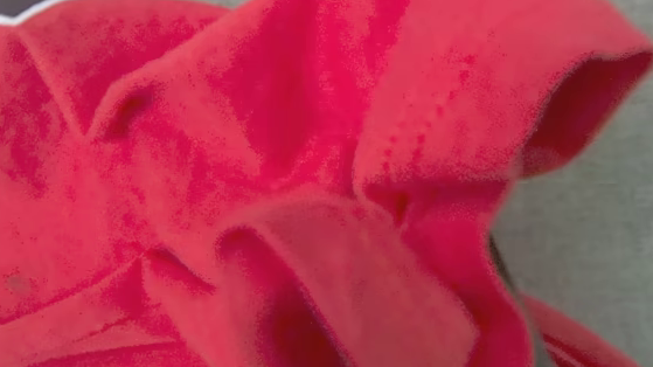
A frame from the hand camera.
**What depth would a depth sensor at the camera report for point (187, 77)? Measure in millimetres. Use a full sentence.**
The z-distance from the camera to point (187, 77) is 120 mm.

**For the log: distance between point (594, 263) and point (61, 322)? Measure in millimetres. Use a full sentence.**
A straight line from point (594, 263) to point (61, 322) would be 124 mm long.

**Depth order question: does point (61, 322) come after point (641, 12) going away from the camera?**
yes

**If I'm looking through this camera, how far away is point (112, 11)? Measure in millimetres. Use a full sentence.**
The camera depth at point (112, 11) is 130 mm.

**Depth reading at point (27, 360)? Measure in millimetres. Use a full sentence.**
The photo places point (27, 360) at a depth of 149 mm.

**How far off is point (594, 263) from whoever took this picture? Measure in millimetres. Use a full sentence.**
The photo places point (594, 263) at a depth of 125 mm.

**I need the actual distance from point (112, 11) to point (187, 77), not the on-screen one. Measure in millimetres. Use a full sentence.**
The estimated distance from point (187, 77) to point (112, 11) is 27 mm.

